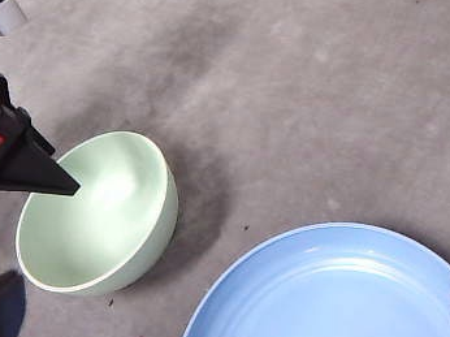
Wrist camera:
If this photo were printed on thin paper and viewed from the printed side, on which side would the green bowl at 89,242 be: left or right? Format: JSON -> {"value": "left"}
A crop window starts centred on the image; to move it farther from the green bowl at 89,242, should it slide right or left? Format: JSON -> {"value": "right"}
